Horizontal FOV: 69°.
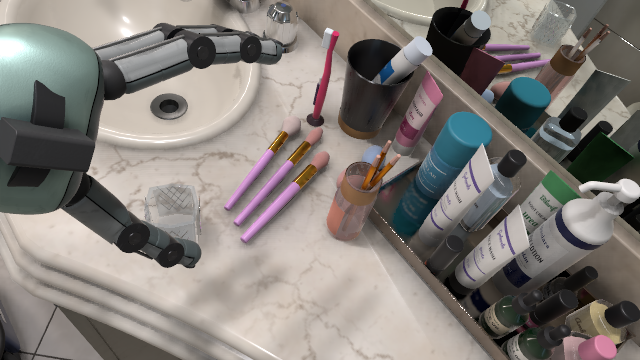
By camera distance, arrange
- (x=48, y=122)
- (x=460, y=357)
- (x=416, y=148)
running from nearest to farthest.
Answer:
(x=48, y=122) → (x=460, y=357) → (x=416, y=148)

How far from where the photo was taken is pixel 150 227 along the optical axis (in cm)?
28.7

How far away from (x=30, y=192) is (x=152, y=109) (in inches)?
23.57

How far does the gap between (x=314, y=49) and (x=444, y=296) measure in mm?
434

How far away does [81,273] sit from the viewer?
48.6cm

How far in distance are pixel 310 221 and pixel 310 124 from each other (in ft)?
0.511

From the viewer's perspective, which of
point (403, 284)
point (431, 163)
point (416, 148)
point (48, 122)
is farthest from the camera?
point (416, 148)

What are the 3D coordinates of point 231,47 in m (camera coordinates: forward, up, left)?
(0.264, 0.076, 0.051)

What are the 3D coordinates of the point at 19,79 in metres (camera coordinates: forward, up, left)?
(0.189, 0.041, 0.123)

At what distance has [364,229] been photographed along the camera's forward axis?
56.9cm

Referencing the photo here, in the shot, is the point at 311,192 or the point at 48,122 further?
the point at 311,192

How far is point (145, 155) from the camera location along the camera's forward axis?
1.891 feet

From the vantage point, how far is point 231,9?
751 millimetres

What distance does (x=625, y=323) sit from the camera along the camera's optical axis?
464 mm

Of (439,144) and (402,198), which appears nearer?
(439,144)

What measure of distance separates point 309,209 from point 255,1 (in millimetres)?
394

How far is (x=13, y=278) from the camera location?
20.21 inches

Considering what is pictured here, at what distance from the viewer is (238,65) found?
2.361ft

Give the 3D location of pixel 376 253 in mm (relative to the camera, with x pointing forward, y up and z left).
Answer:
(553, -88, -68)

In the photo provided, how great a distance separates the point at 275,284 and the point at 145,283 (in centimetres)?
13.7

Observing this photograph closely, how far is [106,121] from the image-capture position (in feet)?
2.349

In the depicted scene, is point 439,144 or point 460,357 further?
point 439,144

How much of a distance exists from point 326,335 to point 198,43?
346 mm
